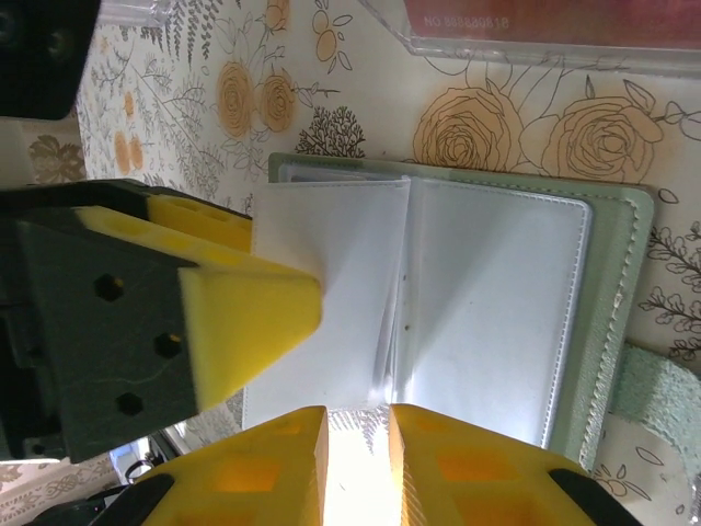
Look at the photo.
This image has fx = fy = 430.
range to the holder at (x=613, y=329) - 0.12 m
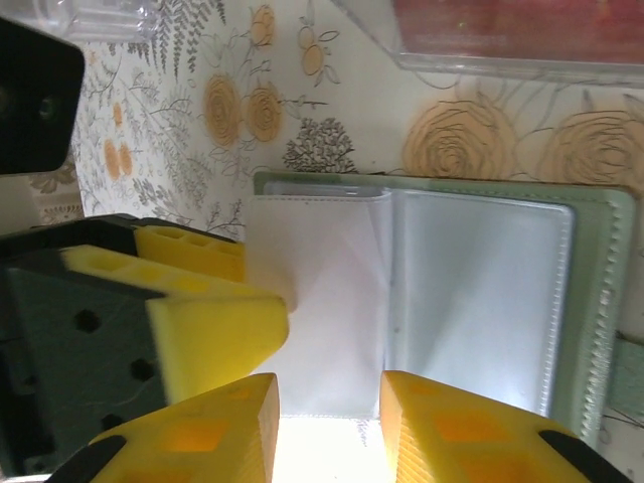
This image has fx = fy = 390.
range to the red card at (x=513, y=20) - 0.10 m
